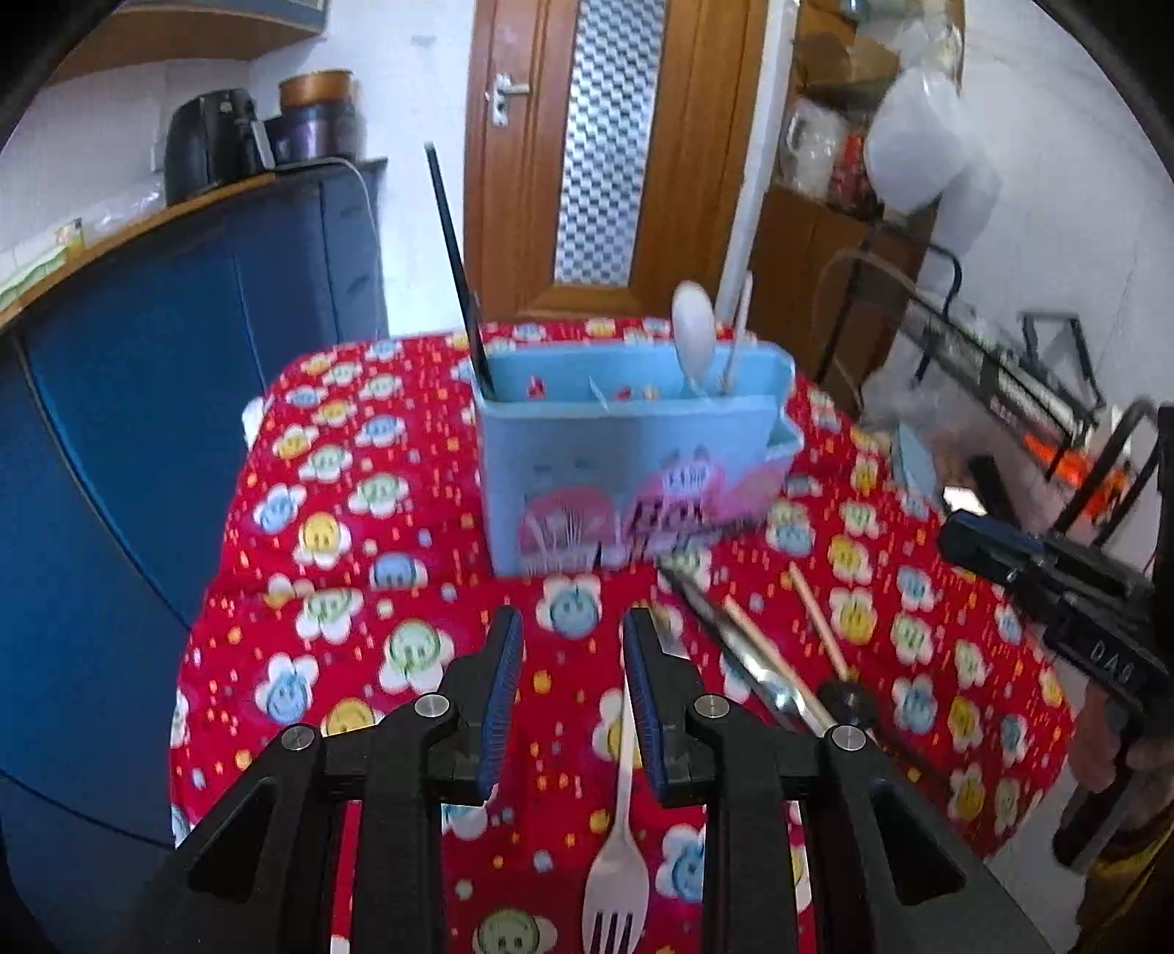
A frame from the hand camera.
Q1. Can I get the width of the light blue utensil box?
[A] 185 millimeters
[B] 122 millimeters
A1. B

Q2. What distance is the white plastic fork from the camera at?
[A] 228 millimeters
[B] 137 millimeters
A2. B

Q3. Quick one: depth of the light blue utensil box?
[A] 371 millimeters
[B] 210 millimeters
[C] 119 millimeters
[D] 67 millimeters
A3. B

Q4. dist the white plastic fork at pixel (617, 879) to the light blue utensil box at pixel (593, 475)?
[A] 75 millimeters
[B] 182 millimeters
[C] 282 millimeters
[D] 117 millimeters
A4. B

